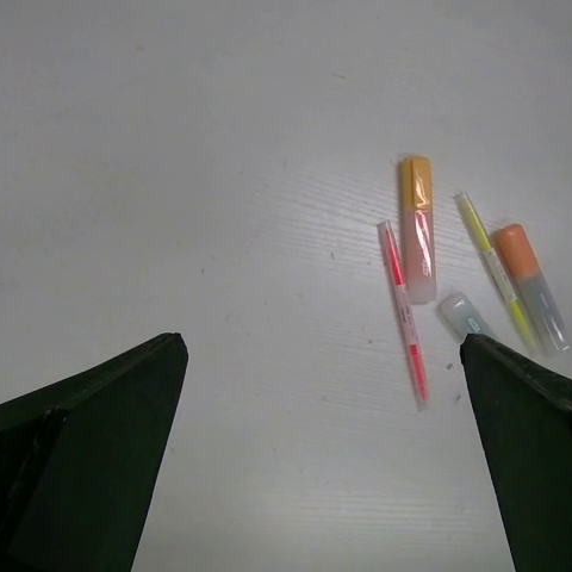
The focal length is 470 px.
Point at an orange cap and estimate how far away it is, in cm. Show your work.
Pixel: (514, 244)
Edges: (506, 228), (527, 277)
Size in pixels = sqrt((527 - 506)**2 + (277 - 228)**2) = 53 px
True size ~ 4.4 cm
Distance = focal length * true size / size in pixels = 470 * 4.4 / 53 = 39.0 cm
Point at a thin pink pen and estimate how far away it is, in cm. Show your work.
Pixel: (384, 229)
Edges: (384, 222), (425, 402)
Size in pixels = sqrt((425 - 384)**2 + (402 - 222)**2) = 185 px
True size ~ 14.6 cm
Distance = focal length * true size / size in pixels = 470 * 14.6 / 185 = 37.1 cm
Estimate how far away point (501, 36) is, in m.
0.416
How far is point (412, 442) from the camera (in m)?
0.365
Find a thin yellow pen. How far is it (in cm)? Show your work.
Pixel: (474, 225)
Edges: (460, 195), (536, 350)
Size in pixels = sqrt((536 - 460)**2 + (350 - 195)**2) = 173 px
True size ~ 14.7 cm
Distance = focal length * true size / size in pixels = 470 * 14.7 / 173 = 39.9 cm
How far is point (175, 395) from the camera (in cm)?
14.2
